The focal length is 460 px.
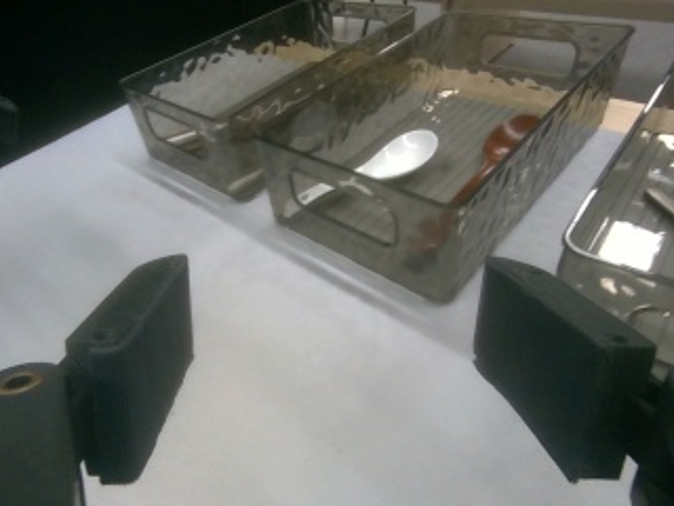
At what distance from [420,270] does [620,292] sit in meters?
0.100

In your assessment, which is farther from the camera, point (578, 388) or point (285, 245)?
point (285, 245)

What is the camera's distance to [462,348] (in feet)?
0.853

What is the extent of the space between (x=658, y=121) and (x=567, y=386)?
1.235 ft

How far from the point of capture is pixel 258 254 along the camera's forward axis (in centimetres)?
32.9

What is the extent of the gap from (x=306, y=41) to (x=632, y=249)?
41.7cm

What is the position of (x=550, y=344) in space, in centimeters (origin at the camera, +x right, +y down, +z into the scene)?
(3.5, 1.5, 8.0)

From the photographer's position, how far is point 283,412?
0.788ft

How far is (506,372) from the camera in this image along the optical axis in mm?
92

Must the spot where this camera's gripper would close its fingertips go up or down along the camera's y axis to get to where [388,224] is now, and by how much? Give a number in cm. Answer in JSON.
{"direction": "up", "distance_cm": 2.7}

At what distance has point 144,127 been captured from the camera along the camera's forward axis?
1.348 ft

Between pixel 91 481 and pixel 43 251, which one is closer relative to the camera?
pixel 91 481

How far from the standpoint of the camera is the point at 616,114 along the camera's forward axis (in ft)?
1.372

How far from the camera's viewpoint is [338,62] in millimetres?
399

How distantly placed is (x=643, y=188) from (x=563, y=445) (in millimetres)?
328

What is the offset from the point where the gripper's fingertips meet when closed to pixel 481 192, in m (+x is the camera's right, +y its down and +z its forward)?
(0.075, -0.037, 0.128)

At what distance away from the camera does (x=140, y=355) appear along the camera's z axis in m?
0.067

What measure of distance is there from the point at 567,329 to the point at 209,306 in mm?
252

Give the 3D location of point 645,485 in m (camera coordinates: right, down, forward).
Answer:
(0.043, 0.033, 0.069)

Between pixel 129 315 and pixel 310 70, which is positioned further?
pixel 310 70

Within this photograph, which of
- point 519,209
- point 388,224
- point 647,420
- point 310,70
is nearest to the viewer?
point 647,420

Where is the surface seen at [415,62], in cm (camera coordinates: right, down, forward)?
(7.0, -17.3, 42.4)

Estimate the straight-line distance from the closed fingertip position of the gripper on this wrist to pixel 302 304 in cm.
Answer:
18.2

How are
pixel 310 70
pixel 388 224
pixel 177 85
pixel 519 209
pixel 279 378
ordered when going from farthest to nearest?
pixel 177 85 → pixel 310 70 → pixel 388 224 → pixel 519 209 → pixel 279 378

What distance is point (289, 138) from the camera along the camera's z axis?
332mm

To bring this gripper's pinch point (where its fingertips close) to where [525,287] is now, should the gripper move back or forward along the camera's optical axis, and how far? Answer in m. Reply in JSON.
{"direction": "back", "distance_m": 0.026}

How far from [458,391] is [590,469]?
0.174 meters
